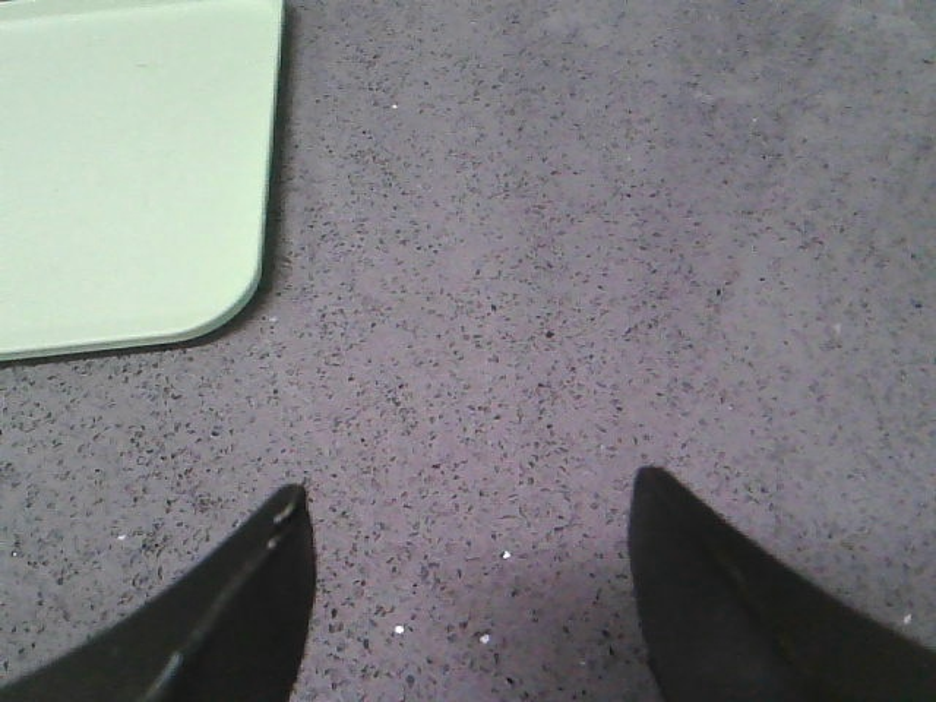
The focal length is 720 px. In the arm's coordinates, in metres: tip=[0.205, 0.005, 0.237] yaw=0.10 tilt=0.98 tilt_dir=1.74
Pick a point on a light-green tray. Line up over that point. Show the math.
Light-green tray: at (138, 103)
Going straight down, the gripper lands at: (528, 683)
Gap right in the picture ≈ -0.194 m
Gap up in the picture ≈ 0.291 m
Picture right, in the arm's axes = (cos(yaw), sin(yaw)) = (cos(0.10), sin(0.10)) = (0.995, 0.100)
Picture up, in the arm's axes = (-sin(yaw), cos(yaw)) = (-0.100, 0.995)
Move = gap right × picture right + gap up × picture up = -0.194 × (0.995, 0.100) + 0.291 × (-0.100, 0.995) = (-0.222, 0.270) m
Goal = tip + move = (0.205, 0.005) + (-0.222, 0.270) = (-0.017, 0.275) m
Length of the move = √((-0.222)² + 0.270²) = 0.350 m
Lined up before the move (within 0.02 m)? 0.350 ≥ 0.02, so no
